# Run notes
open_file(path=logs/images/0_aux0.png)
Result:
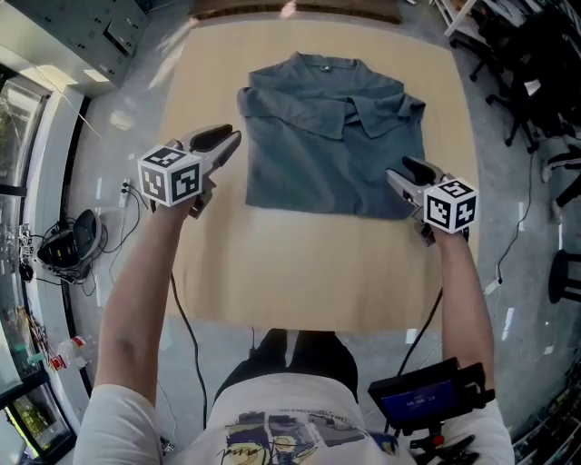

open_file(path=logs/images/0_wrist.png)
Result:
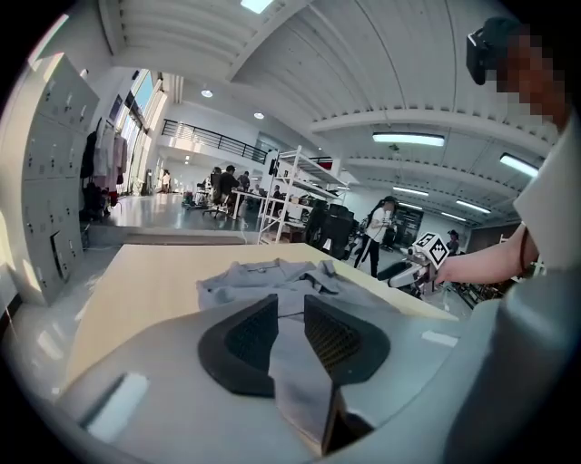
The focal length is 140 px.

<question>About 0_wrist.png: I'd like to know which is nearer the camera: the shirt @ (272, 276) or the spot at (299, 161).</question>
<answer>shirt @ (272, 276)</answer>
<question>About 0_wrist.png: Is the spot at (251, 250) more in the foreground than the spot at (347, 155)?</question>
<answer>Yep</answer>
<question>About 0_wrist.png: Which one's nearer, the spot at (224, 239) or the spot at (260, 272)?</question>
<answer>spot at (260, 272)</answer>
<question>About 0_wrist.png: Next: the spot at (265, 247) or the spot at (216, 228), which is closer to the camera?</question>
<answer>spot at (265, 247)</answer>
